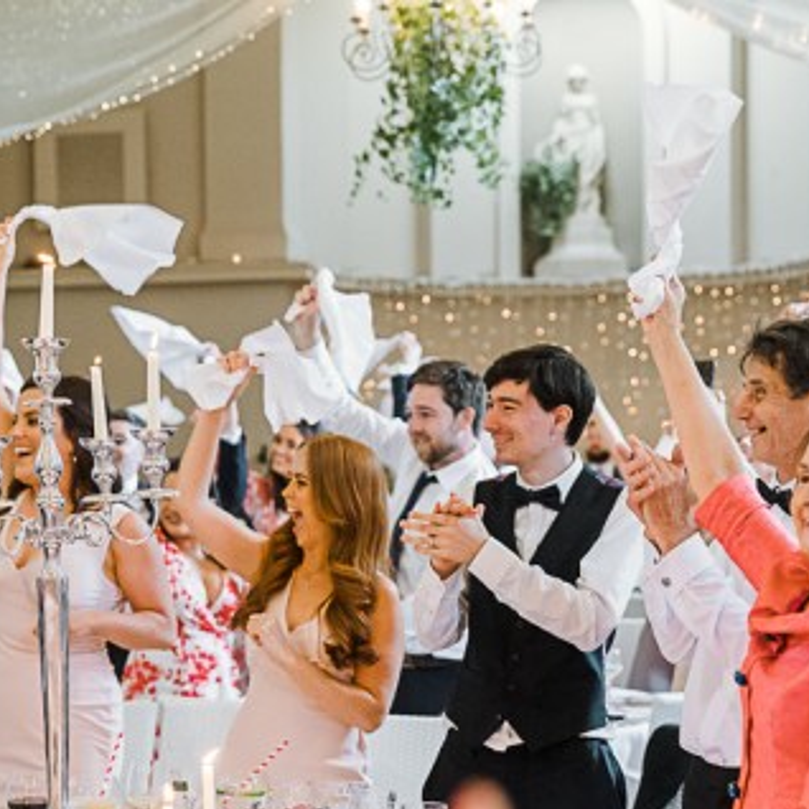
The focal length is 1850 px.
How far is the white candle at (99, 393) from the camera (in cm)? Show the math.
Opposite edges: (96, 356), (101, 440)
Physical span ≈ 11.8 cm
Span in the image = √((101 - 96)² + (440 - 356)²) = 84 px
Distance from the camera = focal length × physical span / span in the image = 1850 × 11.8 / 84 = 259.9 cm
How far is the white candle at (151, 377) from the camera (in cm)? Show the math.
Opposite edges: (153, 333), (153, 430)
Physical span ≈ 13.6 cm
Span in the image = 430 - 333 = 97 px
Distance from the camera = focal length × physical span / span in the image = 1850 × 13.6 / 97 = 259.4 cm
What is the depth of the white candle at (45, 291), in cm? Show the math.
Opposite edges: (47, 254), (46, 340)
Physical span ≈ 11.6 cm
Span in the image = √((47 - 46)² + (340 - 254)²) = 86 px
Distance from the camera = focal length × physical span / span in the image = 1850 × 11.6 / 86 = 249.5 cm
